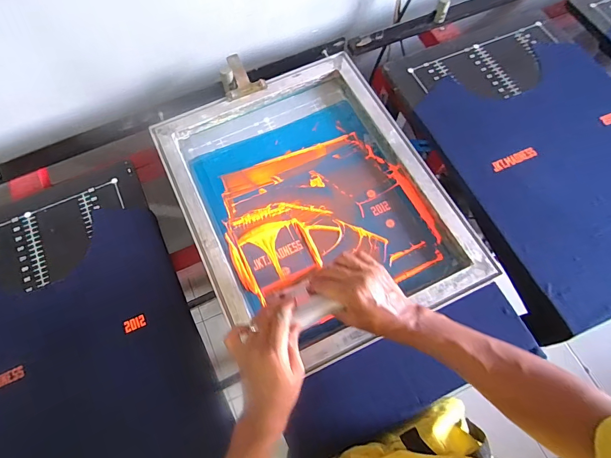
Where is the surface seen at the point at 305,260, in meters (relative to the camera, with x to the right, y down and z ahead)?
(-0.002, 0.052, 0.614)

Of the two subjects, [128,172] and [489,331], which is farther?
[128,172]

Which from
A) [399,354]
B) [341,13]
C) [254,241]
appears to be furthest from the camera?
[341,13]

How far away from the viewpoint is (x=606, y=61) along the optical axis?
820 millimetres

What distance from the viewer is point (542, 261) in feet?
2.020

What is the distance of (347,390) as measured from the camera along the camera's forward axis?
1.819 feet

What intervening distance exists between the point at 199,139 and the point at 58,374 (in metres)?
0.468

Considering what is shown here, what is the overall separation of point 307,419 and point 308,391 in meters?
0.038

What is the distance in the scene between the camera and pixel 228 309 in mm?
559

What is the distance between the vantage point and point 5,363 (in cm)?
54.0

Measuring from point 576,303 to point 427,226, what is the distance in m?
0.244

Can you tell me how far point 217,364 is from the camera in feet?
1.967

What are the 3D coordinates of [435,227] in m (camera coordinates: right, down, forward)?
(0.216, -0.003, 0.633)

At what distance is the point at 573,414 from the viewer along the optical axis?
15.41 inches

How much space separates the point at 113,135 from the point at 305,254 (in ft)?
1.450

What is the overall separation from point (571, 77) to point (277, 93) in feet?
1.953

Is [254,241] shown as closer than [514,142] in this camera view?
Yes

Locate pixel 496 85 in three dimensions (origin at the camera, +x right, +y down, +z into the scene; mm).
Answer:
(377, -287, 760)

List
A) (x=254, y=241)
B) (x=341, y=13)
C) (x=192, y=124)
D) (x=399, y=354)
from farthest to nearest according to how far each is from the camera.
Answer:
1. (x=341, y=13)
2. (x=192, y=124)
3. (x=254, y=241)
4. (x=399, y=354)

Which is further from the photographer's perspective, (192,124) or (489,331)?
(192,124)

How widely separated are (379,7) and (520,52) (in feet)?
1.023

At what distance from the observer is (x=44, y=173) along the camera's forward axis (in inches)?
27.20

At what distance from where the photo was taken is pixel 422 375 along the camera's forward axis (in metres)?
0.532
